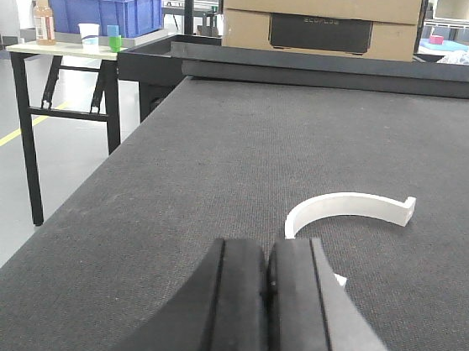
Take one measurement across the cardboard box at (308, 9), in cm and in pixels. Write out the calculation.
Actual size ≈ 46.0 cm
Edge pixels: (224, 7), (419, 12)
Size in pixels = √((419 - 224)² + (12 - 7)²) = 195 px
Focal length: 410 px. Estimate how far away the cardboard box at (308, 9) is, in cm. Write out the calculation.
Distance = focal length × actual size / size in pixels = 410 × 46.0 / 195 = 96.7 cm
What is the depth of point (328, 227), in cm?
41.9
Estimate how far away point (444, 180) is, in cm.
54.5
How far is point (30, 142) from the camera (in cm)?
154.1
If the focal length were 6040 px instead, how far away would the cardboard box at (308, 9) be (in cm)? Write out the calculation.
Distance = focal length × actual size / size in pixels = 6040 × 46.0 / 195 = 1424.8 cm
